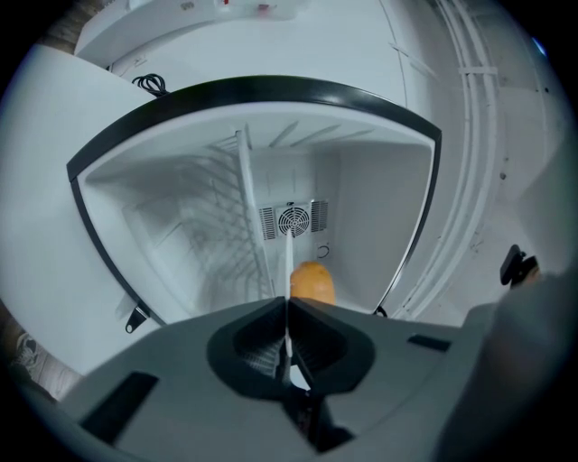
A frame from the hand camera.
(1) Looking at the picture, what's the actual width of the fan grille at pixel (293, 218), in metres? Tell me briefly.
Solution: About 0.076 m.
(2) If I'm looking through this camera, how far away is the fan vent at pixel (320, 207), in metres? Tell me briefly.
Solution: Depth: 0.342 m.
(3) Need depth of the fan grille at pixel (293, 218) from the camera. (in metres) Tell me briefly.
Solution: I'd say 0.331 m.
